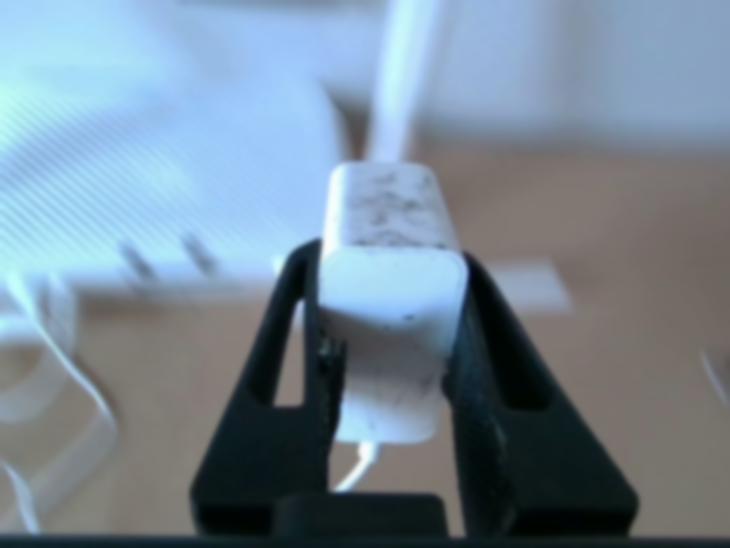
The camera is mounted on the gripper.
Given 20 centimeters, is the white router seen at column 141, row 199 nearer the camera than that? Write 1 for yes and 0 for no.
0

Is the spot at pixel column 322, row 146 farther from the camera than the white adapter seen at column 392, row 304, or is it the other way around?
spot at pixel column 322, row 146

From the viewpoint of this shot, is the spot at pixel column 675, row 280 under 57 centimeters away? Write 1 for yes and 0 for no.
1

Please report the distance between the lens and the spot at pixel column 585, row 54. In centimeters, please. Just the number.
32.3

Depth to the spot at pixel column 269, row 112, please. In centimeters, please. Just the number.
28.9

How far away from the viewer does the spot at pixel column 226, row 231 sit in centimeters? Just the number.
25.8

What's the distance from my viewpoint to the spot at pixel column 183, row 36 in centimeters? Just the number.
26.4

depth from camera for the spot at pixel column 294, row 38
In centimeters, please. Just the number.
27.5

